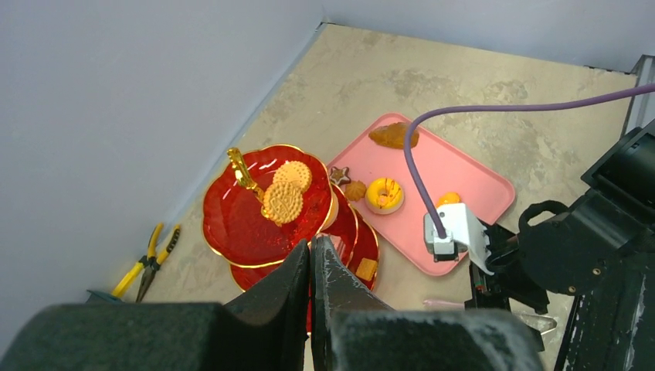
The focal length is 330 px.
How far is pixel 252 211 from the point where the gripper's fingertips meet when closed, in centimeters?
27.0

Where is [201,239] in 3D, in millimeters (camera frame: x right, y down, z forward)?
(-266, 104, 671)

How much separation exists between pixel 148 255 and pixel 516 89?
0.821 metres

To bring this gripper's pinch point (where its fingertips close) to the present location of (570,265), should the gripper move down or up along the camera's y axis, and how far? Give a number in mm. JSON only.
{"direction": "down", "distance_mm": 33}

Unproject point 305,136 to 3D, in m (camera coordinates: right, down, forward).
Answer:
(-0.060, -0.116, 0.738)

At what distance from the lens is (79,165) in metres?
0.545

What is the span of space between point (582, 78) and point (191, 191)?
84.2 centimetres

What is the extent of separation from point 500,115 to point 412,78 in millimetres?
208

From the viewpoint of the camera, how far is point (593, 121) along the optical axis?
0.599 meters

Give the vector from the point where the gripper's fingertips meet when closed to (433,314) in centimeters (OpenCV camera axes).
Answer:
(1.8, -1.2, -11.5)

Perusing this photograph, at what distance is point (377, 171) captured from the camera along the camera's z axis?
2.130 feet

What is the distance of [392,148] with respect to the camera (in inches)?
26.23

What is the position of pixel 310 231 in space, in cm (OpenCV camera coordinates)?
(-2.4, 4.7, 36.5)

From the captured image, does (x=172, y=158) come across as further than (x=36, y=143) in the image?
Yes

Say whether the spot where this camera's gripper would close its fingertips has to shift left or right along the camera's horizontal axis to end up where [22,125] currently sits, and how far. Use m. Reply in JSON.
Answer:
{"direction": "left", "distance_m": 0.434}

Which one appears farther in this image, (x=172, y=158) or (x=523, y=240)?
(x=172, y=158)

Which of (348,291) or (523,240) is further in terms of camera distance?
(523,240)

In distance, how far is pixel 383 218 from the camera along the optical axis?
1.968 ft

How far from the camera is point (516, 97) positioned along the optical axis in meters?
0.662

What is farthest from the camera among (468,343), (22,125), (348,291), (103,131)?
(103,131)

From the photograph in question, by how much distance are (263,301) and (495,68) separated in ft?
2.567

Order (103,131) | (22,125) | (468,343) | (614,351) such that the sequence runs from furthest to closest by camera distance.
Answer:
(103,131) > (22,125) > (614,351) > (468,343)

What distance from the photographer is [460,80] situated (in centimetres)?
71.3

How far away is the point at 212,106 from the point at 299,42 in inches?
12.49

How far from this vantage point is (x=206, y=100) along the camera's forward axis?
706mm

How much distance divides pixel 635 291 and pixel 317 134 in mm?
592

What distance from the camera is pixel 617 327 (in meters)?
0.446
